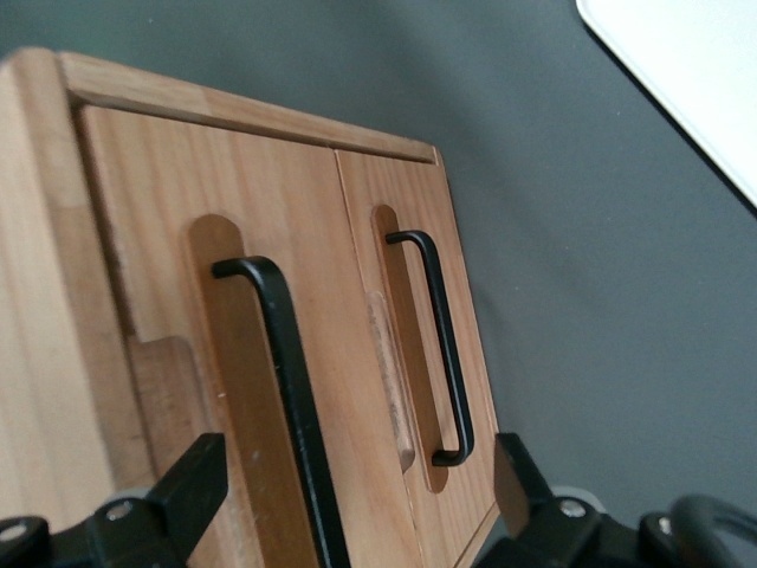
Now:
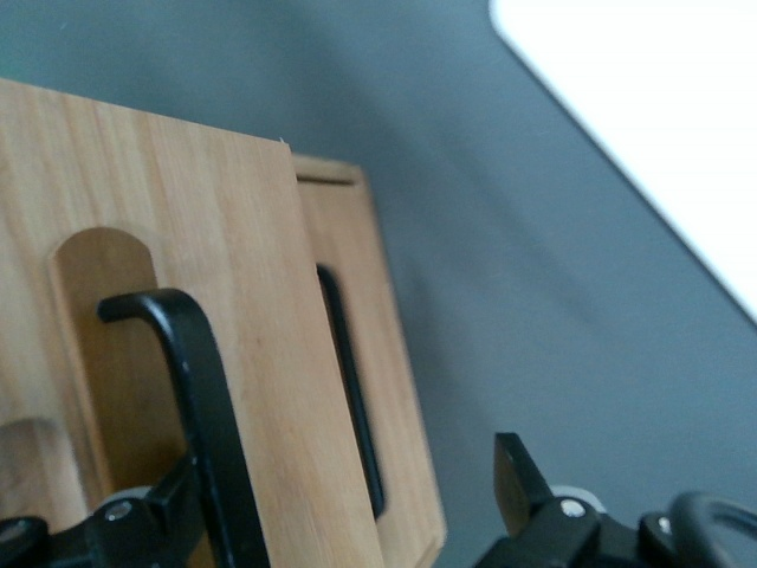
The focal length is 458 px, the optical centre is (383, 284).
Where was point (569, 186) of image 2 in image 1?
[645, 162]
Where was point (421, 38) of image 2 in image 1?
[502, 24]
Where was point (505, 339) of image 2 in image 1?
[576, 307]
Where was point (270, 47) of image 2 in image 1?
[352, 35]
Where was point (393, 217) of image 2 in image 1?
[469, 193]
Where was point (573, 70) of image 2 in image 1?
[653, 51]
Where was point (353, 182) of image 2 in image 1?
[432, 162]
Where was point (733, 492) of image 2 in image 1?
out of view
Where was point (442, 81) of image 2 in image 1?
[522, 64]
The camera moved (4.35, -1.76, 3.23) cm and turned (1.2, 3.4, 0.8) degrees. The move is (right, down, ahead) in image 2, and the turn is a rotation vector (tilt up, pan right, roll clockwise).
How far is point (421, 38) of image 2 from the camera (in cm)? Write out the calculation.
Match in image 1: (502, 24)
Lens distortion: small
With the camera's turn undone = (502, 24) rotated by (-1.2, -3.4, -0.8) degrees = (469, 38)
Disparity in x = 469 - 421 = 48 px
Pixels from centre = 469 - 383 = 86 px
Depth = (focal length · move right - pixels from centre · move ahead) / disparity = (458 · 4.35 - 86 · 3.23) / 48 = (1992.3 - 277.78) / 48 = 1714.52 / 48 = 35.7 cm
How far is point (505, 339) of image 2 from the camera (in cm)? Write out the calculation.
Match in image 1: (576, 307)
Lens distortion: small
With the camera's turn undone = (576, 307) rotated by (-1.2, -3.4, -0.8) degrees = (545, 314)
Disparity in x = 545 - 505 = 40 px
Pixels from centre = 545 - 383 = 162 px
Depth = (focal length · move right - pixels from centre · move ahead) / disparity = (458 · 4.35 - 162 · 3.23) / 40 = (1992.3 - 523.26) / 40 = 1469.04 / 40 = 36.7 cm
